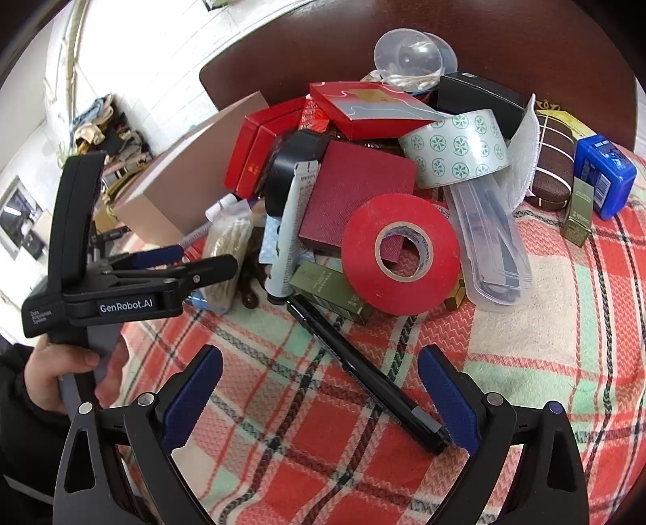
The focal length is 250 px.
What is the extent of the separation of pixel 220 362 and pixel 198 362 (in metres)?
0.018

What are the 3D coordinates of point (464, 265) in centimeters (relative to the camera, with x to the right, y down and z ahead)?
(8.6, -0.6, 13.3)

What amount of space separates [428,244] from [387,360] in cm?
7.2

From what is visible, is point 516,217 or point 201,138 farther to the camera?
point 201,138

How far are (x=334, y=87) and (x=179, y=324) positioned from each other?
30.5cm

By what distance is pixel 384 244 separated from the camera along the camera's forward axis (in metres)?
0.152

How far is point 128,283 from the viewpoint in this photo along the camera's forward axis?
0.110 metres

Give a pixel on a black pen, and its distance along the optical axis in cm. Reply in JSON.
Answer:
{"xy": [363, 368], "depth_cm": 13.0}

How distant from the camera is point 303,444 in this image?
0.124 m

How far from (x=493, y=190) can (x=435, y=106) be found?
0.169 meters

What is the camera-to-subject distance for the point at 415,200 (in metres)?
0.137

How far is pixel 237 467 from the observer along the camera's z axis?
0.405 ft

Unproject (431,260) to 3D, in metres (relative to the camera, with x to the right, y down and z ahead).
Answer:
(0.063, -0.009, 0.132)

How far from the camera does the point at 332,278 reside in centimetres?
16.7

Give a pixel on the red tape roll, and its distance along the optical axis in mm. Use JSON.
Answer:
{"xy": [400, 255], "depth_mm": 157}

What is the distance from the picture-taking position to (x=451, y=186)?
15.5cm

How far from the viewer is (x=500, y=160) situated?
0.418 feet

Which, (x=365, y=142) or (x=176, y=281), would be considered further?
(x=365, y=142)

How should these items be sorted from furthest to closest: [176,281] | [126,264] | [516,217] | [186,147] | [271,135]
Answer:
[186,147], [271,135], [126,264], [516,217], [176,281]
